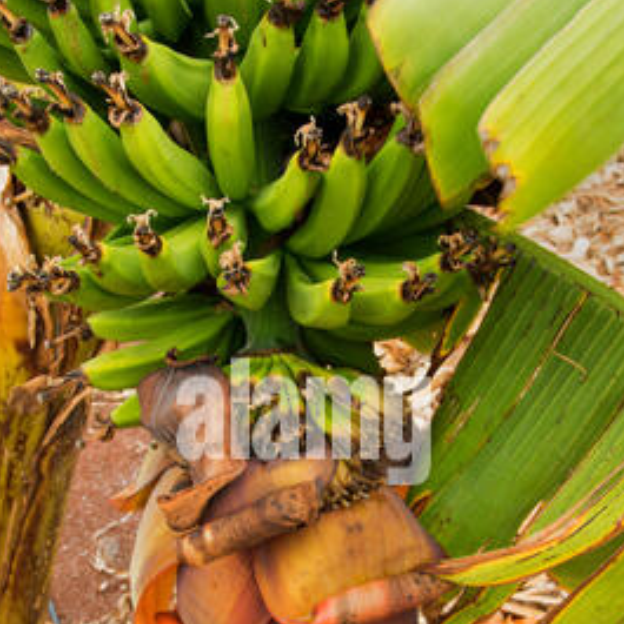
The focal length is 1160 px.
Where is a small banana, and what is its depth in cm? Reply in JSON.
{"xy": [229, 118], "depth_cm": 79.3}
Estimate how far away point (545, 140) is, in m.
0.569
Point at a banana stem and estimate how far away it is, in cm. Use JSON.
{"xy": [271, 326], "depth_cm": 87.7}
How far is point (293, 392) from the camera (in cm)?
81.0
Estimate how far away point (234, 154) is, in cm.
81.5
